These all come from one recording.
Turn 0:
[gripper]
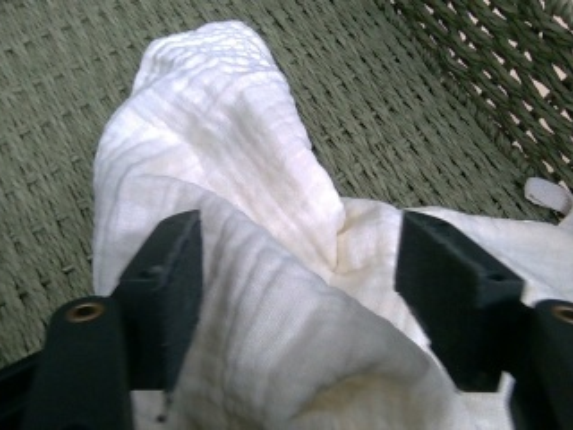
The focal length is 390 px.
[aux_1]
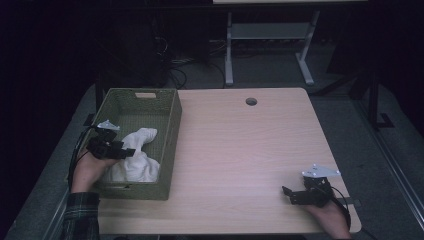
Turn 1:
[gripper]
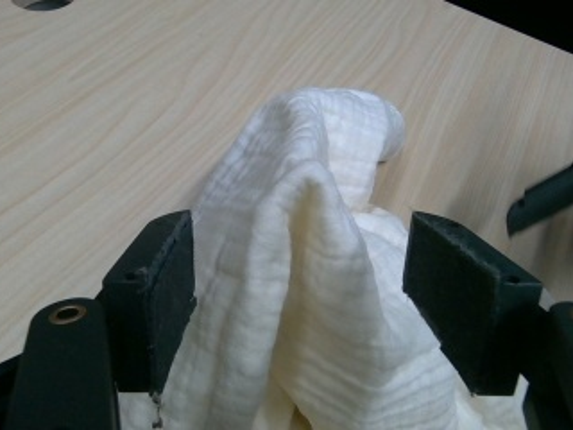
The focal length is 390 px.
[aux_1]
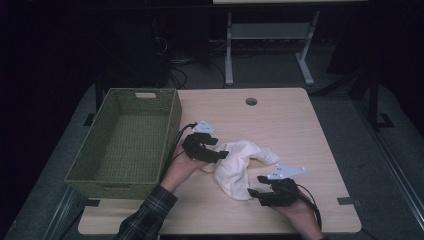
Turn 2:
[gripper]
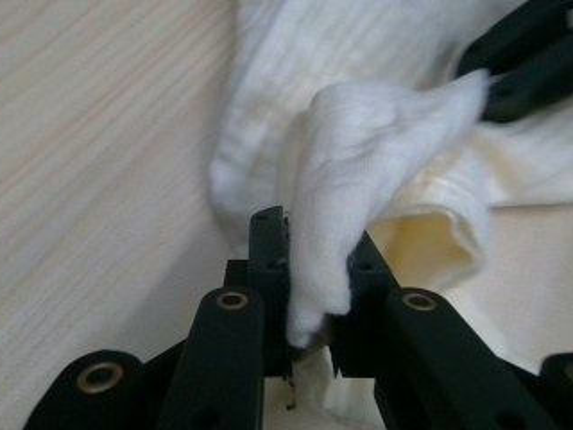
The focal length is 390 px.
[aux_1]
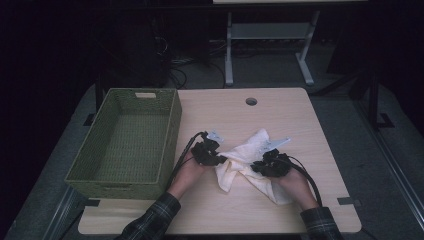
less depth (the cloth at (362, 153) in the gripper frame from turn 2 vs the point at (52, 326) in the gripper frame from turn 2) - the cloth at (362, 153) in the gripper frame from turn 2
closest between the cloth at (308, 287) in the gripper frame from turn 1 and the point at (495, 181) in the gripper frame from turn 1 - the cloth at (308, 287) in the gripper frame from turn 1
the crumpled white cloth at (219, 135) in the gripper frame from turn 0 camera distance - 16.3 cm
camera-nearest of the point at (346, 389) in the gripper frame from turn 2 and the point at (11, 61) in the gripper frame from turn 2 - the point at (346, 389) in the gripper frame from turn 2
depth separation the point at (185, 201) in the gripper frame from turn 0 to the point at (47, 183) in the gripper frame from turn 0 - 4.6 cm
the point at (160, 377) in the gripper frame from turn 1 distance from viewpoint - 7.1 cm
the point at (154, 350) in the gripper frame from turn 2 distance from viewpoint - 11.7 cm
